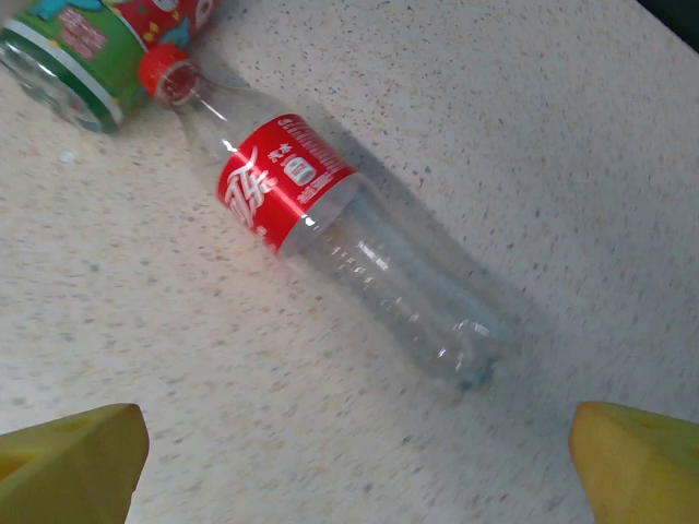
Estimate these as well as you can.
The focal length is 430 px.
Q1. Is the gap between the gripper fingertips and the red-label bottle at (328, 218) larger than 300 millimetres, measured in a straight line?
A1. no

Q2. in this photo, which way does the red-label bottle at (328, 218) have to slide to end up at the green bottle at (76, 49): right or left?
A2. left

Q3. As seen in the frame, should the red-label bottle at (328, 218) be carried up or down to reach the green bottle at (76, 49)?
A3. up

